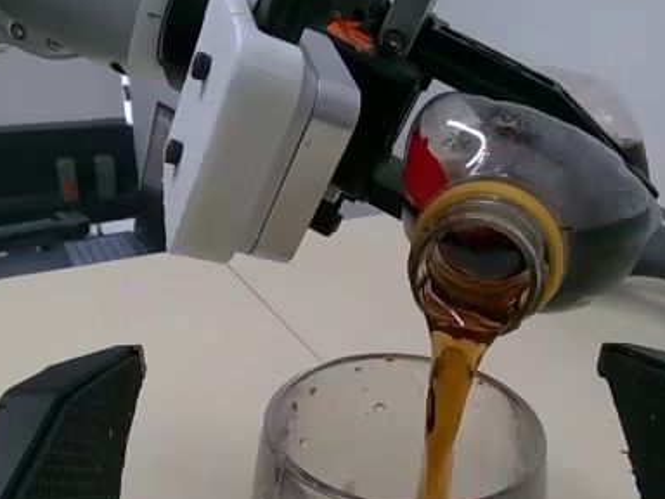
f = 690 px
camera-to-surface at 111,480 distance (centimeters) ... 8.4
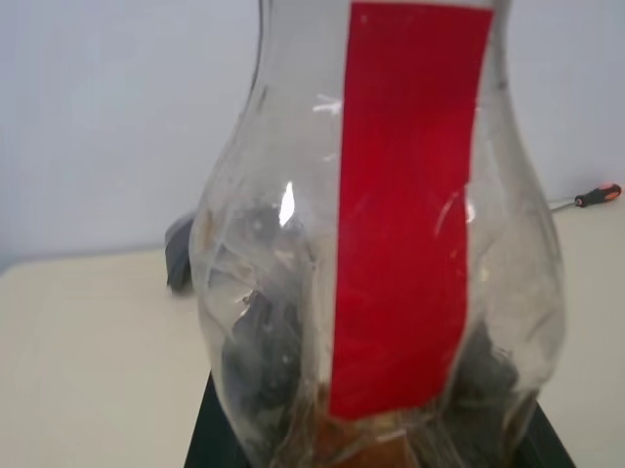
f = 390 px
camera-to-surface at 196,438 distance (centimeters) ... 6.2
